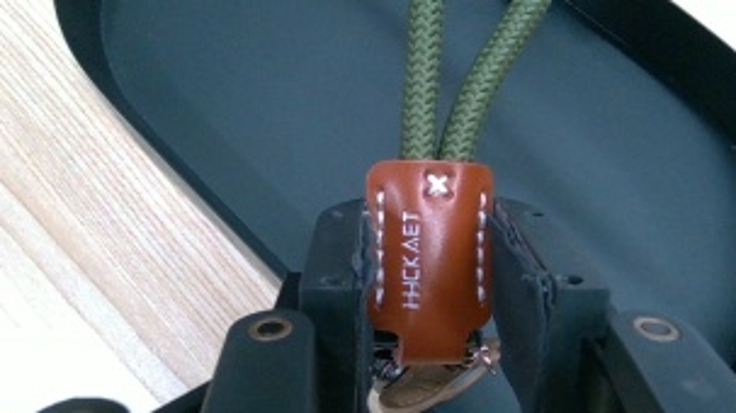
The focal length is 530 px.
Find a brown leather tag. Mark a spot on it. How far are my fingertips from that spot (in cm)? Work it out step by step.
Where the fingertips would meet: pixel (427, 244), depth ≈ 11.2 cm
Brown leather tag: pixel (431, 195), depth ≈ 9.6 cm
Forward = object depth - fingertip depth = 9.6 - 11.2 = -1.6 cm
Right of the fingertips ≈ -0.1 cm
Down from the fingertips ≈ -1.0 cm
Total distance = √(forward² + right² + down²) = √((-1.6)² + (-0.1)² + (-1.0)²) = 1.9 cm
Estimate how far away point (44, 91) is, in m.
0.217
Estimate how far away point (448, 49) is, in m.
0.207
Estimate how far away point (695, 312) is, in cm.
17.6
